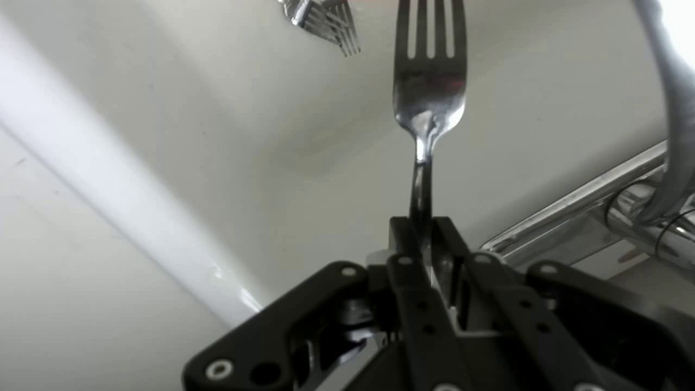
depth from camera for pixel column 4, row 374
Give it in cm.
Its depth is about 30.5 centimeters.
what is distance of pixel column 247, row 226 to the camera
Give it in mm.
Approximately 326 millimeters.
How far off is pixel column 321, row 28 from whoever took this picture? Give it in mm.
Maybe 400 millimeters.
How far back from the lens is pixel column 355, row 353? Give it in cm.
Depth: 12.1 centimeters.
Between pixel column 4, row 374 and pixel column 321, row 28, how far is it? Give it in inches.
About 15.7 inches.
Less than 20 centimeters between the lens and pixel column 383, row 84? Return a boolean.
false
